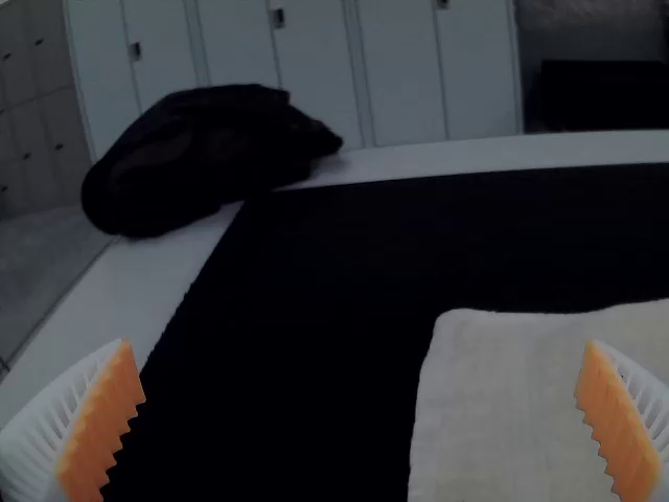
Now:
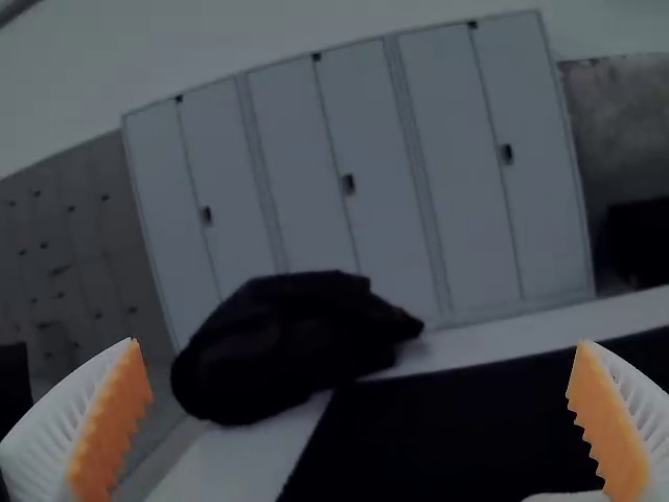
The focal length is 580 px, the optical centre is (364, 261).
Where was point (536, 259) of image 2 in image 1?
[464, 101]
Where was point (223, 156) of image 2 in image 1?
out of view
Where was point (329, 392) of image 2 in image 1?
[241, 202]
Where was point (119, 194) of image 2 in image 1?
[53, 36]
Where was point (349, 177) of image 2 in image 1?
[279, 11]
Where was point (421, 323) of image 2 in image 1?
[340, 139]
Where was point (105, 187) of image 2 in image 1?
[40, 31]
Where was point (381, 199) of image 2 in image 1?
[309, 32]
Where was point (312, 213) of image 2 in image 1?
[239, 45]
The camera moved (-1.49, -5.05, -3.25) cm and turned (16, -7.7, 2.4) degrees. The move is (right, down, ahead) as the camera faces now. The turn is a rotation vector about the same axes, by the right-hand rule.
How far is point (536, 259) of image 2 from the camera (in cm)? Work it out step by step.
Same point in image 1: (464, 101)
Lens distortion: too large to triangulate
Depth by eye ≈ 348.8 cm
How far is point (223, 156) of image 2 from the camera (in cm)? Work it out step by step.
Same point in image 1: out of view, so can't triangulate
Depth by eye ≈ 365.9 cm
